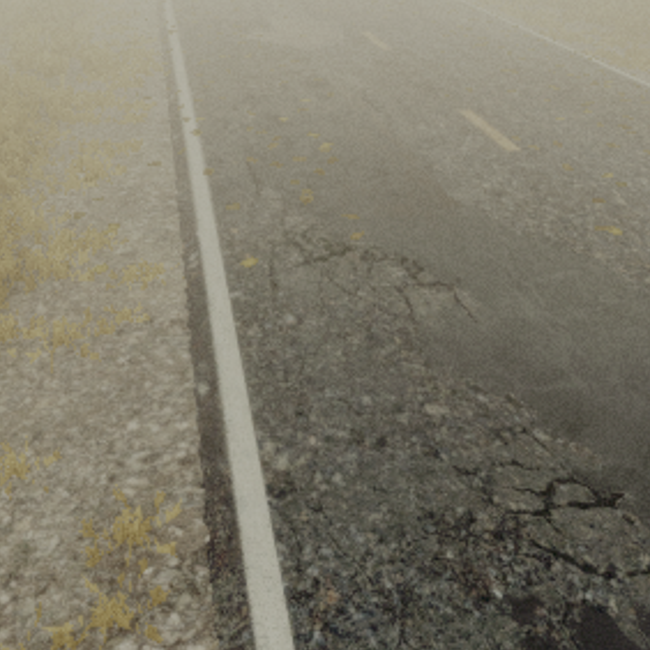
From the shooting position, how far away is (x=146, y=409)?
500 cm

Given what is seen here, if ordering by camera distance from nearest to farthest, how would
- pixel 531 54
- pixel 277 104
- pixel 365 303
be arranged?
pixel 365 303
pixel 277 104
pixel 531 54

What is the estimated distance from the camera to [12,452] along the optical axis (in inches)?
177

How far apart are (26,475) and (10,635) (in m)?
1.01

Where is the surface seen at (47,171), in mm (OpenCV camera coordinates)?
(-3201, -1789, 8235)

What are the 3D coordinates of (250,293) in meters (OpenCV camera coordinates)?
(-0.60, -0.28, 5.90)

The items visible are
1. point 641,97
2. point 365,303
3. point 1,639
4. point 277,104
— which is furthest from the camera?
point 641,97

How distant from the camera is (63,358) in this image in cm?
544

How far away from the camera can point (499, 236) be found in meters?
6.63

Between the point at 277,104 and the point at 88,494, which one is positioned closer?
the point at 88,494

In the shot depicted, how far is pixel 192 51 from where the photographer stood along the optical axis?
487 inches

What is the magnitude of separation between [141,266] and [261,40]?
814cm

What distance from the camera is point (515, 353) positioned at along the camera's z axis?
5222 mm

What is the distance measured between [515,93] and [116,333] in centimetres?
724

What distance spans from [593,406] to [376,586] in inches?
74.2

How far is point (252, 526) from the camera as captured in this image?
13.4 feet

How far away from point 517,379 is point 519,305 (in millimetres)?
891

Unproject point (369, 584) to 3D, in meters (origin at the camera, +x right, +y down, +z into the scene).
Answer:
(0.21, 1.19, 3.80)

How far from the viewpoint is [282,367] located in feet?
16.9

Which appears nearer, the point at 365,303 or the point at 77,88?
the point at 365,303

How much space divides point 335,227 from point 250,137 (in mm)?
2625

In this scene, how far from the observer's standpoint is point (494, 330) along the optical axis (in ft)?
17.9

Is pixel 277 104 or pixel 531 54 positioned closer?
pixel 277 104
